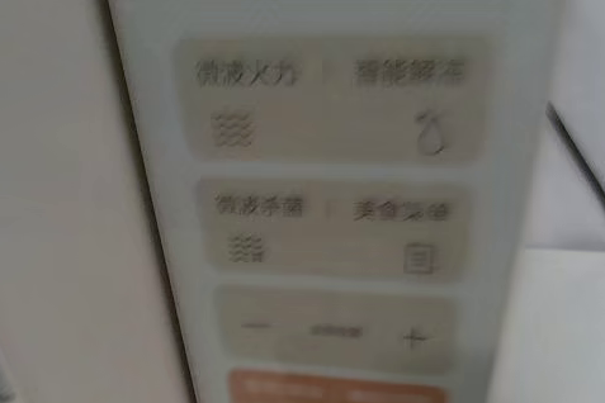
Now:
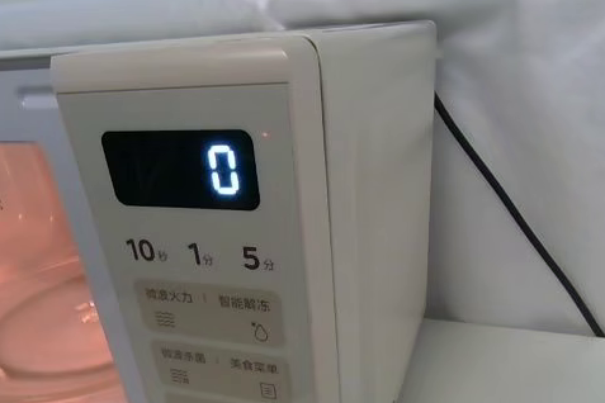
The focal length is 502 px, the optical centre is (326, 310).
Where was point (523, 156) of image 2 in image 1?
[569, 31]
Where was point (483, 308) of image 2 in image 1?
hidden
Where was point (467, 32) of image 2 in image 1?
out of view
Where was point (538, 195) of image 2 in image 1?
[581, 82]
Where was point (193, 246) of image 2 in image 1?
out of view
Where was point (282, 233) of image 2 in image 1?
out of view
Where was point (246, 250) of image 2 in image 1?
out of view
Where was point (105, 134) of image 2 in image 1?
out of view
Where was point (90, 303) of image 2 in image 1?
hidden
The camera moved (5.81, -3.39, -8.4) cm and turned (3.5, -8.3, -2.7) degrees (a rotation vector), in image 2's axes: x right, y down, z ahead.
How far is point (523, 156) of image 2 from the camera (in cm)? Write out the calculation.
Same point in image 1: (569, 31)
Lens distortion: small
Corrected for the turn = (569, 31) rotated by (-3.5, 8.3, 2.7) degrees = (670, 62)
Shift in x = 670 - 523 = 147 px
Pixels from centre = 670 - 326 = 344 px
Depth = (focal length * move right - pixels from centre * move ahead) / shift = (502 * 5.81 - 344 * (-8.4)) / 147 = (2916.62 - (-2889.6)) / 147 = 5806.22 / 147 = 39.5 cm
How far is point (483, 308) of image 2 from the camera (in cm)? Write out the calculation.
Same point in image 1: hidden, so can't triangulate
Depth ~ 47.8 cm
